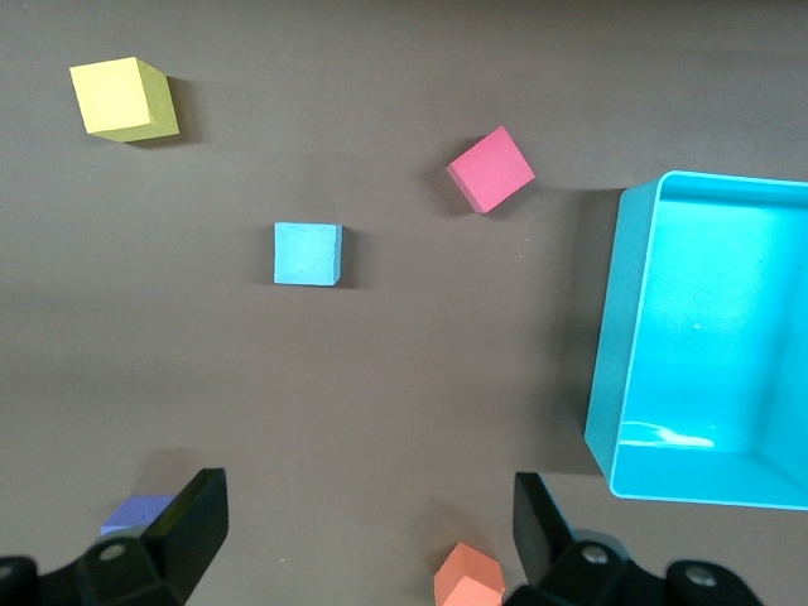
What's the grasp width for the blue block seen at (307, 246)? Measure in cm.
6.4 centimeters
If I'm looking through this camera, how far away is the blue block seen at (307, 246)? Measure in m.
0.485 meters
